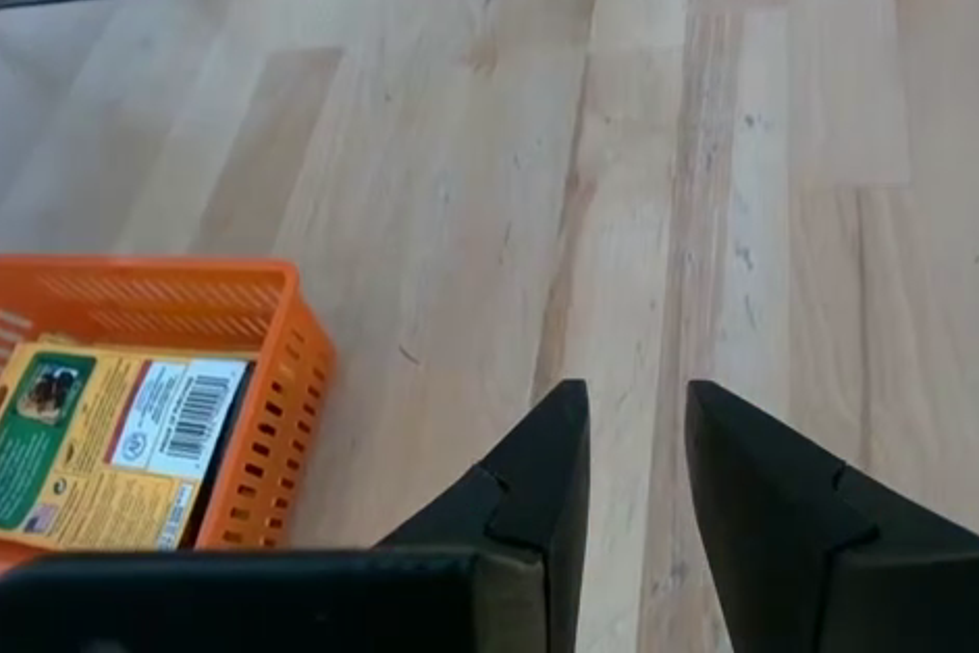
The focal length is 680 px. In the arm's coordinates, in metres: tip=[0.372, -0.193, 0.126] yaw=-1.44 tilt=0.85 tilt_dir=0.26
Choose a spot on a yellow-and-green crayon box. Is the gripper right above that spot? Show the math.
Yellow-and-green crayon box: pixel (98, 439)
Spot straight below the gripper: (664, 530)
Error right in the image ~ -0.196 m
Error up in the image ~ 0.029 m
Image right, in the arm's axes = (cos(yaw), sin(yaw)) = (cos(-1.44), sin(-1.44)) = (0.130, -0.991)
Image up, in the arm's axes = (-sin(yaw), cos(yaw)) = (0.991, 0.130)
Move = error right * image right + error up * image up = -0.196 * (0.130, -0.991) + 0.029 * (0.991, 0.130) = (0.003, 0.198) m
New position = tip + move = (0.372, -0.193) + (0.003, 0.198) = (0.375, 0.005) m
Length of the move = sqrt(0.003**2 + 0.198**2) = 0.198 m
Lined up (within 0.02 m)? 0.198 >= 0.02, so no
